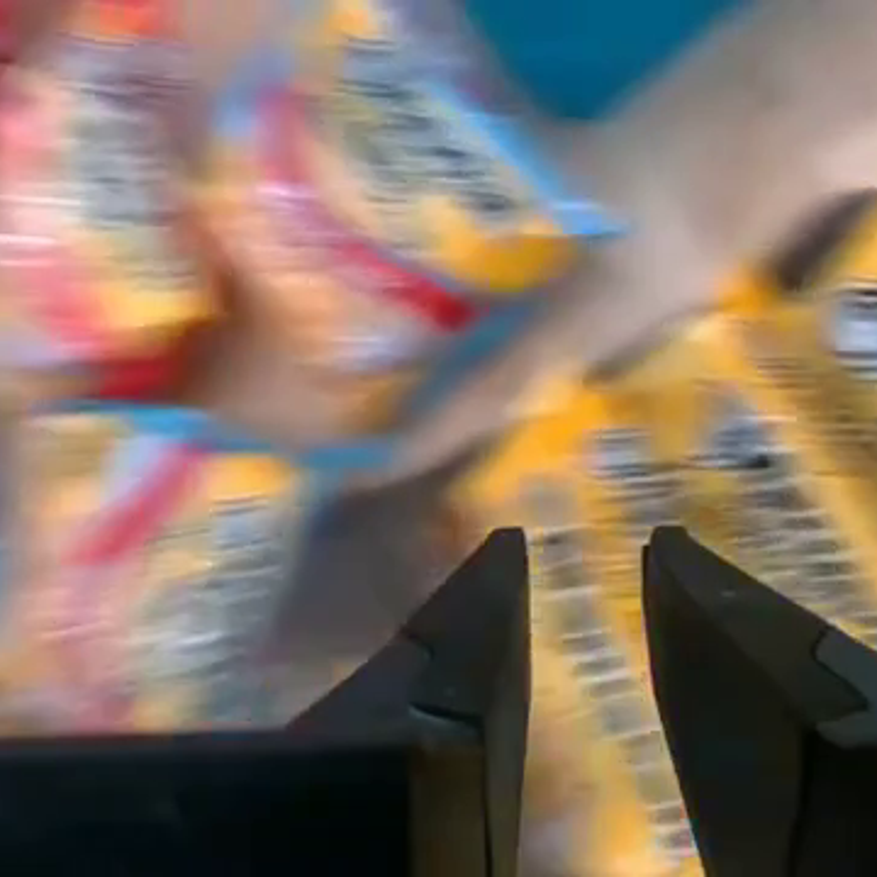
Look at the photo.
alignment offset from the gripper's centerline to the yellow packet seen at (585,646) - right: 3 millimeters, down: 43 millimeters
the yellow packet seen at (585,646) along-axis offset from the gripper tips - 45 millimeters
